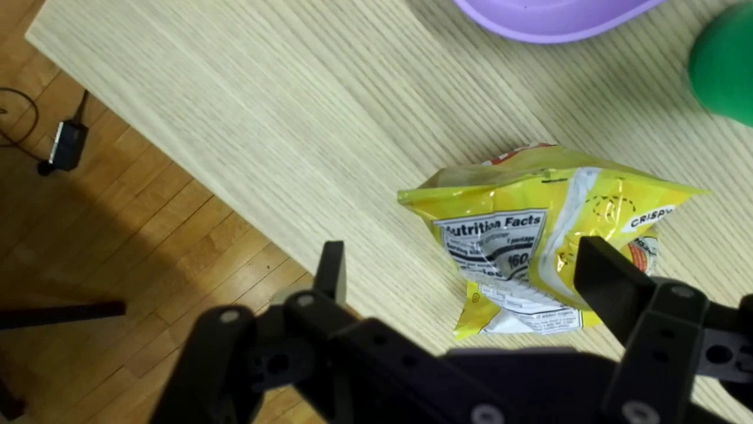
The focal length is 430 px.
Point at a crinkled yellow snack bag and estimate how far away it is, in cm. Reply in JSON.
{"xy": [508, 212], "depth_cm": 16.3}
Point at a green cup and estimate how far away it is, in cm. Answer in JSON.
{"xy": [720, 63], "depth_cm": 19.8}
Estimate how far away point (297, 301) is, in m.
0.112
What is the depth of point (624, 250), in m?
0.193
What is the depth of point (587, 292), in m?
0.150
